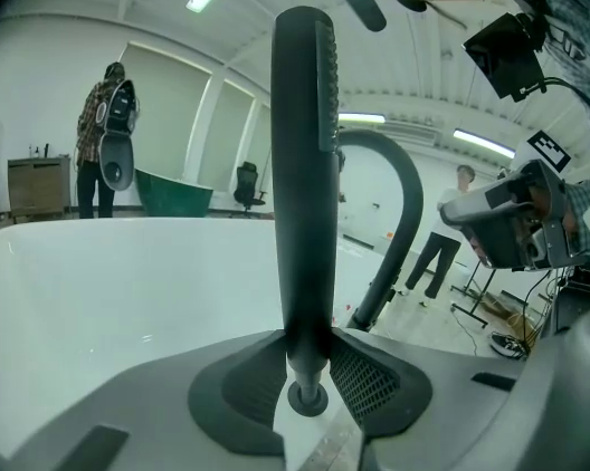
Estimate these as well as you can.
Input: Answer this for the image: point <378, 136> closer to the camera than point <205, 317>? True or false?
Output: true
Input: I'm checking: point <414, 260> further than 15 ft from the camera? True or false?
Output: false
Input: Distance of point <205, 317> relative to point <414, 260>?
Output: Straight line: 12.0 ft.
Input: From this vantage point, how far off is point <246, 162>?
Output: About 10.7 ft from the camera.
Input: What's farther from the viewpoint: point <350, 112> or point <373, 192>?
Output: Point <373, 192> sits farther back.
